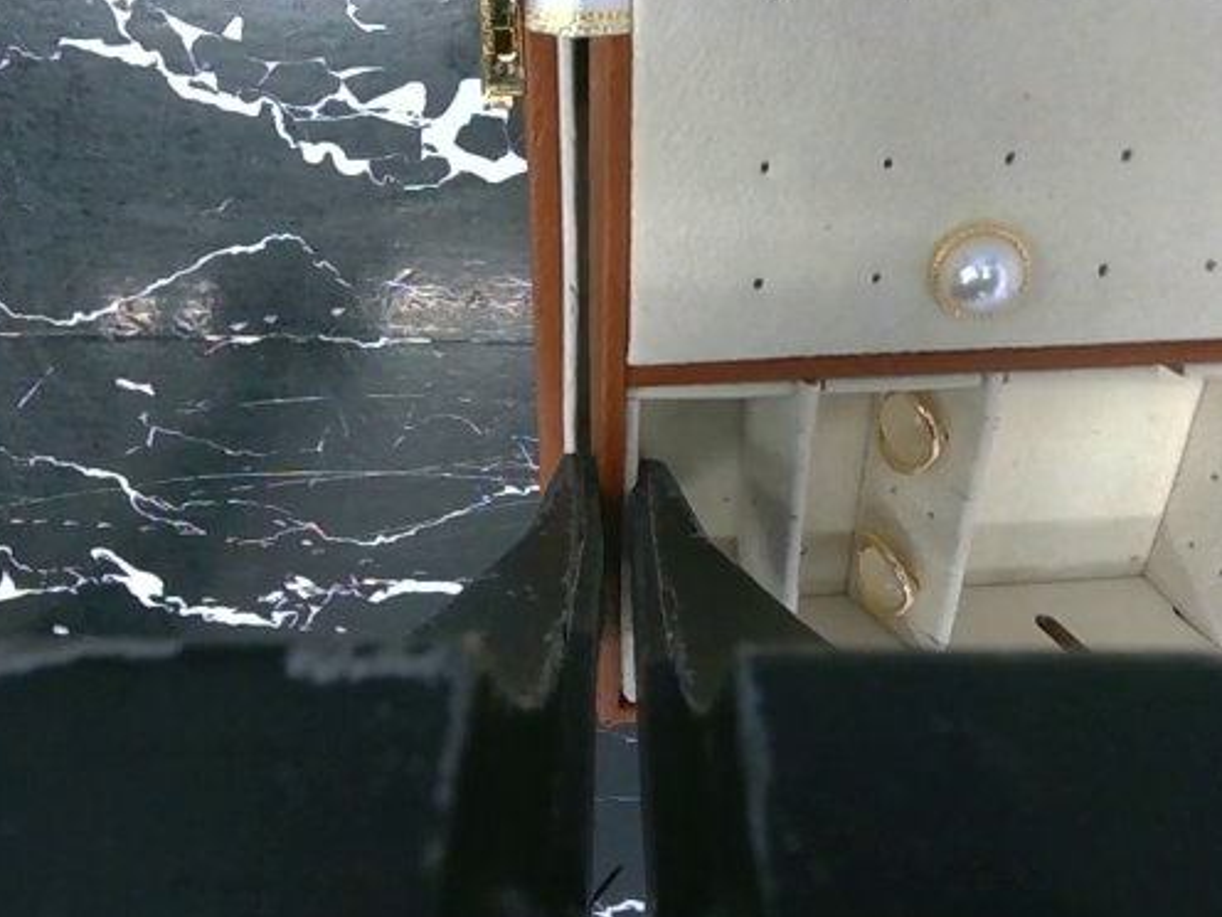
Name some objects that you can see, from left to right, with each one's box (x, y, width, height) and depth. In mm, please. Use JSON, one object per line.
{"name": "gold ring", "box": [852, 530, 67, 89], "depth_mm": 150}
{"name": "pearl earring", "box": [929, 224, 103, 94], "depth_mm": 114}

